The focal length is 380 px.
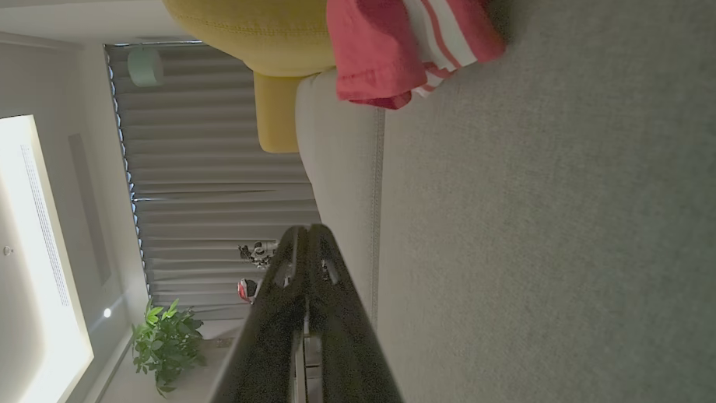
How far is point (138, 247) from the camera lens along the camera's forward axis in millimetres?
3791

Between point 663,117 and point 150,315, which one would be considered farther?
point 150,315

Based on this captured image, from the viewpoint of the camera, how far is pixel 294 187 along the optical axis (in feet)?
13.316

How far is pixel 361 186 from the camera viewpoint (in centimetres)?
71.2

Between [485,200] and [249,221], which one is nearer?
[485,200]

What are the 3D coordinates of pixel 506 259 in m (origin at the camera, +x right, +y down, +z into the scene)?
(0.074, 0.030, 0.206)

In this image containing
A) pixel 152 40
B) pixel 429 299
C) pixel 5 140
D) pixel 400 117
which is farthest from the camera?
pixel 152 40

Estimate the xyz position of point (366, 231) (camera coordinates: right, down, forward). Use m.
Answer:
(0.015, 0.056, 0.723)

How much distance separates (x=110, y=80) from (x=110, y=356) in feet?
9.126

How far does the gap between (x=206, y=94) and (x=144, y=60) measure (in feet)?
2.136

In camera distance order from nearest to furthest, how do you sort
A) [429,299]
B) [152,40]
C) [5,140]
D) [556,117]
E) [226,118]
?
[556,117] < [429,299] < [5,140] < [152,40] < [226,118]

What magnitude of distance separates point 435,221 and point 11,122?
325.2cm

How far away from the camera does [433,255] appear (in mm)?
290

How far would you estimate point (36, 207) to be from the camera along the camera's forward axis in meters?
2.561

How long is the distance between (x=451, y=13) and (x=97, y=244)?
421.9cm

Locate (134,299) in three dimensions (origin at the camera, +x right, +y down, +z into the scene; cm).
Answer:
(-247.0, 109.5, 393.1)

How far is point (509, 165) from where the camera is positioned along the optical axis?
0.199 metres

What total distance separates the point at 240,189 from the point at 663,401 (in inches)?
159.60

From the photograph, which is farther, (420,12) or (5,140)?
(5,140)

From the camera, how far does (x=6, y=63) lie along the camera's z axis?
235.1cm

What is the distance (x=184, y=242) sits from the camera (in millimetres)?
3970

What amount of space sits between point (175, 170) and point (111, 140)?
662 mm

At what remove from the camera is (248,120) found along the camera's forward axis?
3.798 meters
